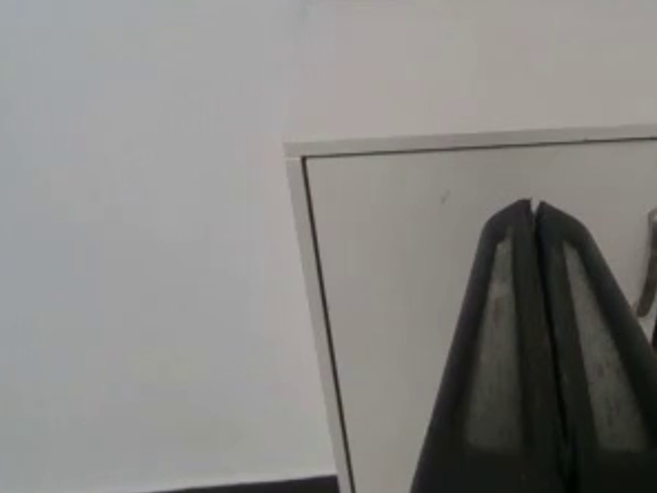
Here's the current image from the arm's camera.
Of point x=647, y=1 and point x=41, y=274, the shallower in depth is point x=647, y=1.
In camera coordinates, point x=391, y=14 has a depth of 57 cm.
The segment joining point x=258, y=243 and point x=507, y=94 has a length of 41 cm.
